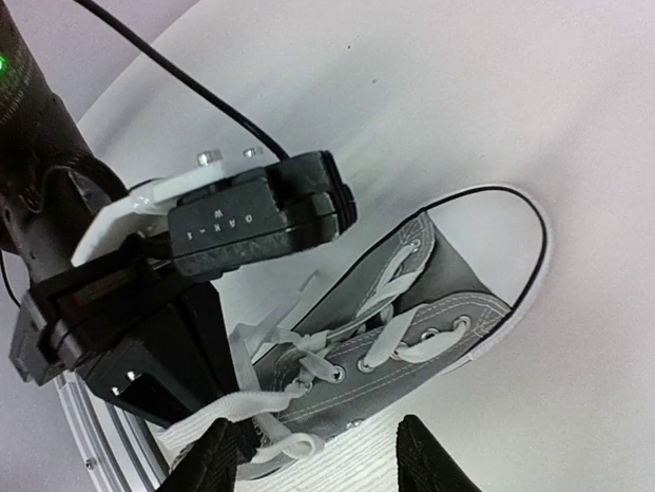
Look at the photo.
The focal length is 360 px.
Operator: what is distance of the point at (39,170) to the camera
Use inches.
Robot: 4.6 in.
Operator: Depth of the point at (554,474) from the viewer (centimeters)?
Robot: 16.0 cm.
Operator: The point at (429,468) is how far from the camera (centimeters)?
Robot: 6.6 cm.
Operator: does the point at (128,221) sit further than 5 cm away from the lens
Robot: Yep.
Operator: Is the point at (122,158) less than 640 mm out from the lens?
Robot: Yep.
